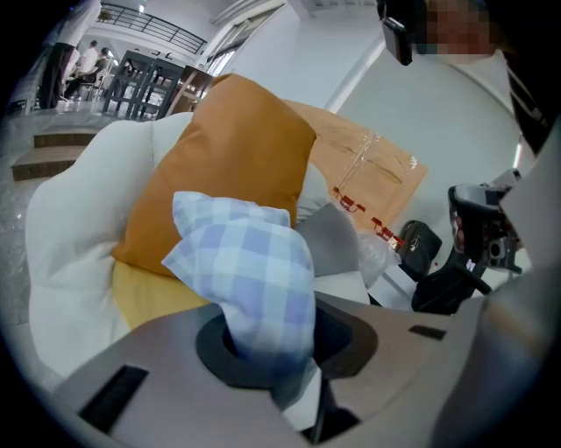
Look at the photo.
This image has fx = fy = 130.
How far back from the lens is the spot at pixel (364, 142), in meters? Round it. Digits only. 0.71
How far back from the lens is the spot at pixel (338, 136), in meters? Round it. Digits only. 0.78
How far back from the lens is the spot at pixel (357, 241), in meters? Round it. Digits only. 0.42
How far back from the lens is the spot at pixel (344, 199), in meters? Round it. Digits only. 0.64
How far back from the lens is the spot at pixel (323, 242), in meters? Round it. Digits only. 0.41
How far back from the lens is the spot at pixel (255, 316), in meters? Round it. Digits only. 0.06
